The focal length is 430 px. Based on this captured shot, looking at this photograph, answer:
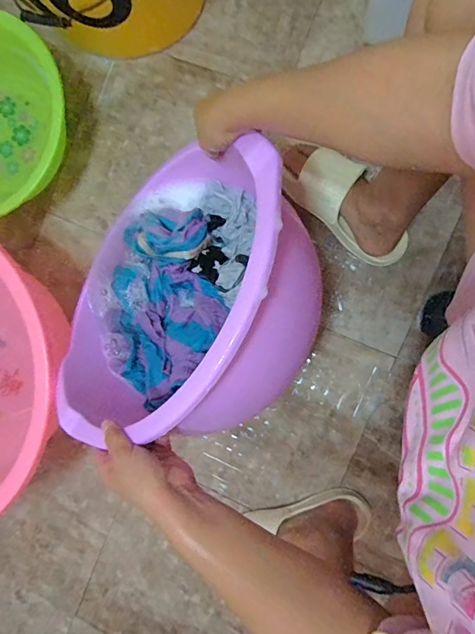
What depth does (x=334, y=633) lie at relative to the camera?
320mm

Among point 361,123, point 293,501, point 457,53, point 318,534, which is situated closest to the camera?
point 457,53

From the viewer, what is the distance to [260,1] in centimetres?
68.7

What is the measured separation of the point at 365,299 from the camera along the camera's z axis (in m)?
0.681

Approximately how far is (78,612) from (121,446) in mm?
543

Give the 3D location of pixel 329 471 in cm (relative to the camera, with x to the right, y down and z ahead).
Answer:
(14.7, 24.8, 69.5)

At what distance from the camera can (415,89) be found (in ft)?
0.958

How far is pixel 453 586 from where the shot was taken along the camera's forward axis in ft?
0.824

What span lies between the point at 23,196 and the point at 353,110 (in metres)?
0.536

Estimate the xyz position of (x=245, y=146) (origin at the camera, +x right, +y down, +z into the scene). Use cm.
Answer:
(0.8, -17.4, 44.3)

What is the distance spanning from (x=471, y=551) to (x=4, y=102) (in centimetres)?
88.2

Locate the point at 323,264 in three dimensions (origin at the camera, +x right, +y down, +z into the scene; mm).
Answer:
(137, -83, 685)

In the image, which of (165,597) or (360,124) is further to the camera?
(165,597)

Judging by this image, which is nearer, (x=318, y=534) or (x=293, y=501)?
(x=318, y=534)

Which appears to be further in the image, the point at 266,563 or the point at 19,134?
the point at 19,134

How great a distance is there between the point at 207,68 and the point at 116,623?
0.943 metres

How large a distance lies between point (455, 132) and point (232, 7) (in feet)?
1.909

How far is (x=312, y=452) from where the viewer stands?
0.702m

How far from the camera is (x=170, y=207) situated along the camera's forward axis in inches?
24.31

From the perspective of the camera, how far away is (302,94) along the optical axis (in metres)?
0.352

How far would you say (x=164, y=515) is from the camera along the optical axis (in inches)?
14.88

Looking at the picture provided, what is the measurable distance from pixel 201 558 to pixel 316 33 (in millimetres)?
737

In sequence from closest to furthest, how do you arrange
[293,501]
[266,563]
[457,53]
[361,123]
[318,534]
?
[457,53] → [361,123] → [266,563] → [318,534] → [293,501]
